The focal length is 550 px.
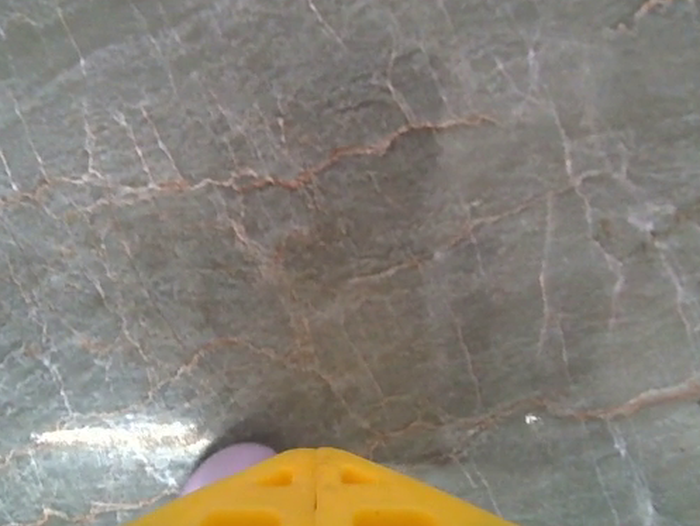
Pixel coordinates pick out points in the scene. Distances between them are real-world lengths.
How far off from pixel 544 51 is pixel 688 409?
6.7 centimetres

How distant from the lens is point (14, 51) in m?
0.083

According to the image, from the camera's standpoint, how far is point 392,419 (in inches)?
3.90

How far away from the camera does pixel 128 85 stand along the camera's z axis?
0.278 ft

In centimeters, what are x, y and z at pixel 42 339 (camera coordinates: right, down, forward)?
(-5.5, 1.4, 9.5)

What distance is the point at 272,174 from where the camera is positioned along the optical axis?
8.8 centimetres

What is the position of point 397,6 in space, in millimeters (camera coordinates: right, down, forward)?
(7, -38, 83)

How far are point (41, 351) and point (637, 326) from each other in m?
0.104

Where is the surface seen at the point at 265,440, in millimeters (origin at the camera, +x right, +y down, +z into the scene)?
(-16, 33, 100)

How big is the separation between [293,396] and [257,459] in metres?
0.013

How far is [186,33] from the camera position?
0.273ft

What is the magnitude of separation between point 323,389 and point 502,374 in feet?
0.103

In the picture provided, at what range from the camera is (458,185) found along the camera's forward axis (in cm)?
8.9

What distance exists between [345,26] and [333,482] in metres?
0.067

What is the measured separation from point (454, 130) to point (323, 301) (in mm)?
35

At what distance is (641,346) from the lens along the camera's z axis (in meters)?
0.096

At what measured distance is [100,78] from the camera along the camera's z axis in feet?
0.277

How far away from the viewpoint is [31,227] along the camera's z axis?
0.090 metres
